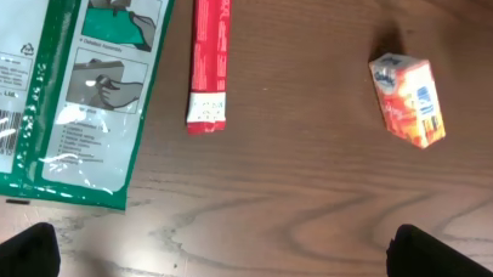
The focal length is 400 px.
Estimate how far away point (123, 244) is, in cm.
32.8
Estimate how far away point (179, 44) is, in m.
0.307
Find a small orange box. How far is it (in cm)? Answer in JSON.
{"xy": [402, 74], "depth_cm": 32.3}
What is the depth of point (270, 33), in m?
0.328
